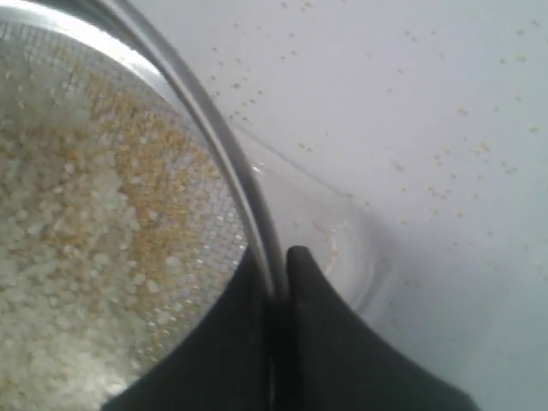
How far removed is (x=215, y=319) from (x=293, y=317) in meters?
0.02

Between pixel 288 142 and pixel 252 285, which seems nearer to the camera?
pixel 252 285

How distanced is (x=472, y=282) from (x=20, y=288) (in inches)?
6.95

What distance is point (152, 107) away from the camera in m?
0.14

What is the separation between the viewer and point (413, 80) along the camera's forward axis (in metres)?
0.19

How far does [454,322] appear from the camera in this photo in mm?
187

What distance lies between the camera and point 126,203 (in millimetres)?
138

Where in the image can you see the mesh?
(215, 224)

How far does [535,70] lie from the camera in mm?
184

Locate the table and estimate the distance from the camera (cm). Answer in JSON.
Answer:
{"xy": [445, 128], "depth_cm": 19.0}

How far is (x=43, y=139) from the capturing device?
0.459ft

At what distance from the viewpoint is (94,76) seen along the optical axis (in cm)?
13.7

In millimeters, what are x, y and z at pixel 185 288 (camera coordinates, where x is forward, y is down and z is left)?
(136, 33, 28)

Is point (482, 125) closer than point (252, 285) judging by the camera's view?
No

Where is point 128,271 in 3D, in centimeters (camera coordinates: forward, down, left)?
(13.8, 2.7, 4.7)

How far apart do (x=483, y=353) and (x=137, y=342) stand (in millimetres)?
145

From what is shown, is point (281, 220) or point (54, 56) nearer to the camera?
point (54, 56)

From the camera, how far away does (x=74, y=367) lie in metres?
0.14

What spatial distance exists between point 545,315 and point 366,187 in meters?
0.09
